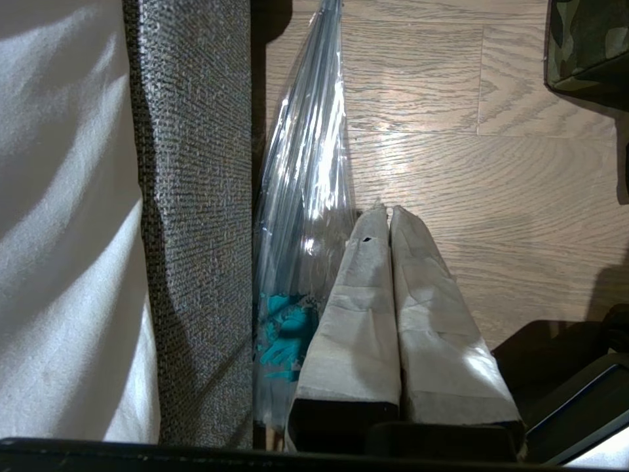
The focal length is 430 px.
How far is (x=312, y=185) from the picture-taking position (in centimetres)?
49.1

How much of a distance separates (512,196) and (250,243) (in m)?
0.334

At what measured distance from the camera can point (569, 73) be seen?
43.7 centimetres

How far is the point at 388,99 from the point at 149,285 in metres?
0.392

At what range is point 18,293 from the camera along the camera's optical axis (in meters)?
0.149

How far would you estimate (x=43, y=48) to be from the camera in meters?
0.158

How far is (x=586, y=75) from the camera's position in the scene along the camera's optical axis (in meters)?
0.420

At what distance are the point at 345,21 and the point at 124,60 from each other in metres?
0.376

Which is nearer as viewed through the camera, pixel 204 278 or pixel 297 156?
pixel 204 278

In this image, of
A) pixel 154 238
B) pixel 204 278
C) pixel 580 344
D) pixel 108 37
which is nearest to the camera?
pixel 108 37

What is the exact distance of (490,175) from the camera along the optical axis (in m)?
0.524

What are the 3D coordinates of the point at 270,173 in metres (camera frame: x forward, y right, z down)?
(0.505, -0.051, -0.073)

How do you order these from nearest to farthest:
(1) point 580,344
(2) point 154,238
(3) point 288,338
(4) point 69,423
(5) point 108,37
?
(4) point 69,423 → (5) point 108,37 → (2) point 154,238 → (3) point 288,338 → (1) point 580,344

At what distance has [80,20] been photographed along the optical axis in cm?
17.8

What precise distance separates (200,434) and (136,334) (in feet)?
0.432

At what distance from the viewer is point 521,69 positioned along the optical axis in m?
0.506

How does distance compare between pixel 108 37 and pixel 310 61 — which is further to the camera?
pixel 310 61

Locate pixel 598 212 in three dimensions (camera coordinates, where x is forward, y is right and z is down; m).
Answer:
(0.514, 0.362, -0.031)

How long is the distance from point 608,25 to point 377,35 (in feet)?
0.816

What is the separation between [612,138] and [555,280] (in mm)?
191

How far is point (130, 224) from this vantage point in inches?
8.70

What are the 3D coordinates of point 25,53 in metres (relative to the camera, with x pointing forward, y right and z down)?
(0.150, -0.096, -0.061)

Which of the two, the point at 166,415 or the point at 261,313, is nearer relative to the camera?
the point at 166,415
